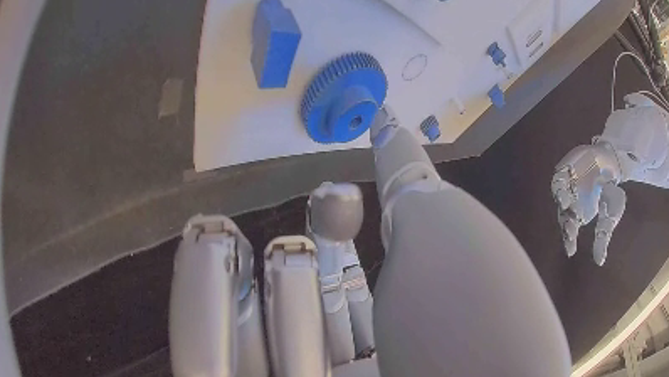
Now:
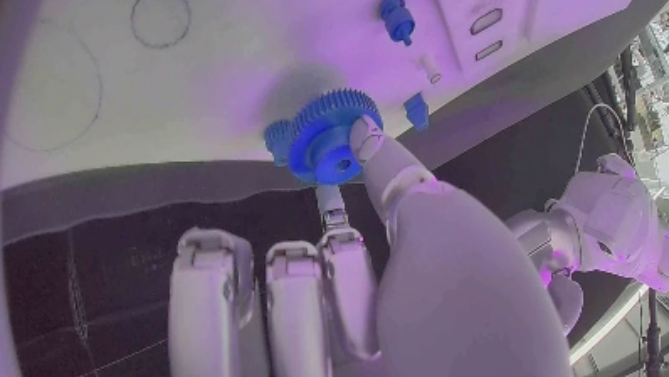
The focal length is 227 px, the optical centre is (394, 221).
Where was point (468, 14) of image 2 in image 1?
[525, 39]
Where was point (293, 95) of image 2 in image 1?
[441, 99]
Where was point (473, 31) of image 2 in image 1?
[527, 45]
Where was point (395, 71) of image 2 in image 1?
[487, 75]
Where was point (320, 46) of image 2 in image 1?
[460, 72]
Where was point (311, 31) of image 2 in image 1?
[459, 66]
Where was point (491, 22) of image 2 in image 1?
[536, 37]
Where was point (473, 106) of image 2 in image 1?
[527, 82]
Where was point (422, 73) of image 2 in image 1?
[500, 72]
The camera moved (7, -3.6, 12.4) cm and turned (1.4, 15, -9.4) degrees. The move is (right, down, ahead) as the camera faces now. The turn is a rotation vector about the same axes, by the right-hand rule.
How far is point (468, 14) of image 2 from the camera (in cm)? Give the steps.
In image 1: (525, 39)
Lens distortion: too large to triangulate
Depth ≈ 11.2 cm
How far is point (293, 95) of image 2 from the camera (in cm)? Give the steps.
In image 1: (441, 99)
Lens distortion: too large to triangulate
Depth ≈ 12.7 cm
